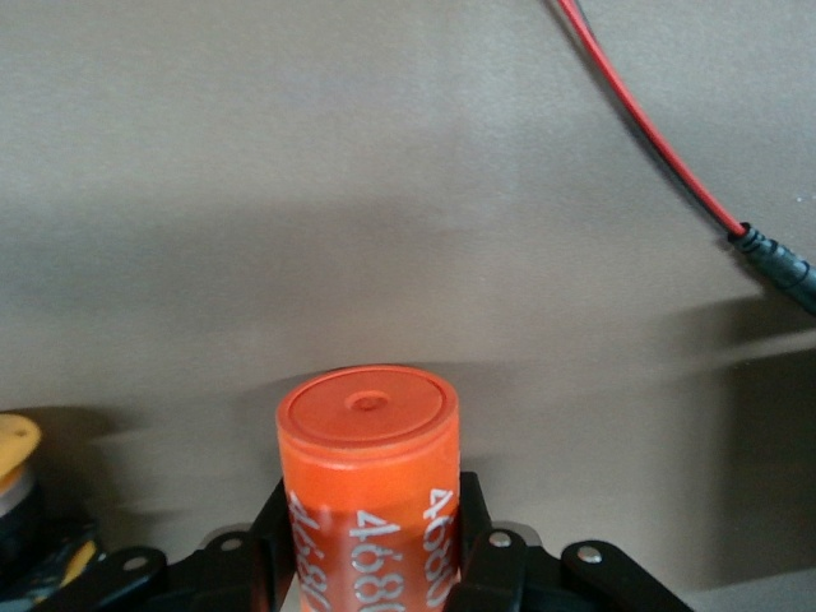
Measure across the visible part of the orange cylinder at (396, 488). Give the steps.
Physical size ≈ 4.3 cm
Opposite edges: (286, 488), (458, 488)
Size in the image = 458 - 286 = 172 px
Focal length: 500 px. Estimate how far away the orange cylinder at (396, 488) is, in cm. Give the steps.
Depth = focal length * physical size / size in the image = 500 * 4.3 / 172 = 12.5 cm
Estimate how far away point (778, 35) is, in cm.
13.3
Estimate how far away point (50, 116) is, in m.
0.12
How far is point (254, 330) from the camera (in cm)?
14.0
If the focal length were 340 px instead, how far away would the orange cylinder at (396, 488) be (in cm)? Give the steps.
Depth = focal length * physical size / size in the image = 340 * 4.3 / 172 = 8.5 cm
